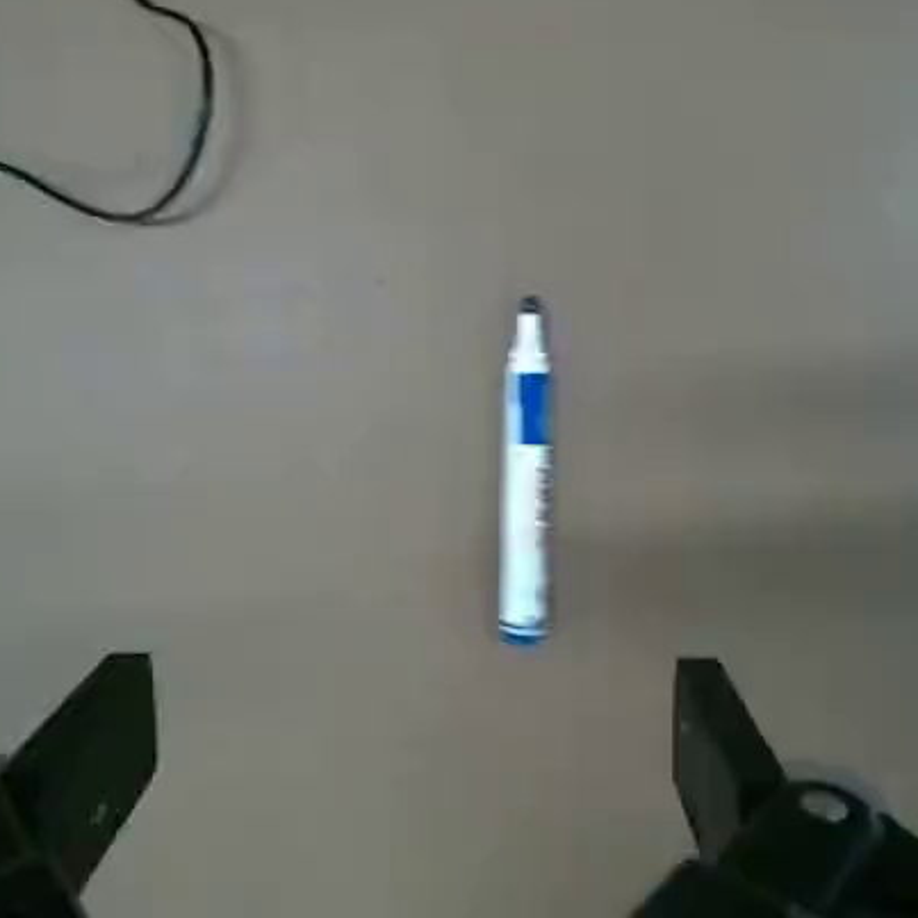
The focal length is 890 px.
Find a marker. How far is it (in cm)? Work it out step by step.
Position in the image: (525, 383)
Edge pixels: (523, 643), (528, 299)
Size in the image = sqrt((528 - 523)^2 + (643 - 299)^2) = 344 px
Actual size ≈ 13.7 cm
Distance = focal length * actual size / size in the image = 890 * 13.7 / 344 = 35.4 cm
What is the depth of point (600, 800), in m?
0.36
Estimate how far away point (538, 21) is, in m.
0.35
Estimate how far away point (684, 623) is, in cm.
35.2
